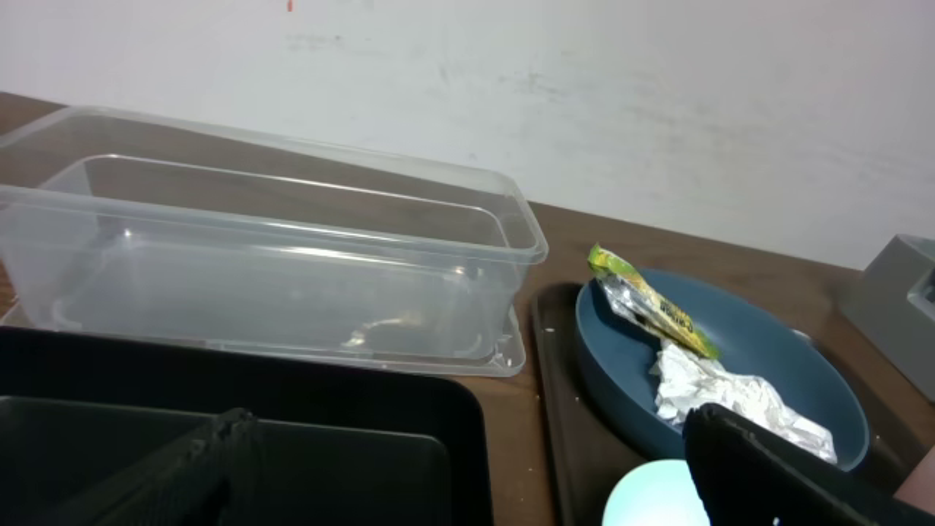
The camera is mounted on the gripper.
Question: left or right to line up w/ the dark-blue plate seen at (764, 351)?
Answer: Right.

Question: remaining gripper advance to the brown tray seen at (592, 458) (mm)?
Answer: 142 millimeters.

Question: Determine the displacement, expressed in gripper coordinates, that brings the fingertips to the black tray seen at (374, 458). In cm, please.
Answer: Left 5.3 centimeters / down 14.1 centimeters / forward 11.8 centimeters.

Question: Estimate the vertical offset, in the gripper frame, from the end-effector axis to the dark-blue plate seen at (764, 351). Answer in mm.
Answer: Down 159 millimeters.

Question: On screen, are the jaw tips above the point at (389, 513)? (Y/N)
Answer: Y.

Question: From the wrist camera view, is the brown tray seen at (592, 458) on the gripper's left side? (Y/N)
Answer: N.

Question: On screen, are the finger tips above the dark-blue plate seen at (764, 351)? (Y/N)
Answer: N.

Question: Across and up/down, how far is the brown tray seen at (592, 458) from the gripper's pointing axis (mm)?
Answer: Right 76 millimeters / down 168 millimeters.

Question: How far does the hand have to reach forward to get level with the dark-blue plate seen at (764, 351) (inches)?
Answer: 9.5 inches.

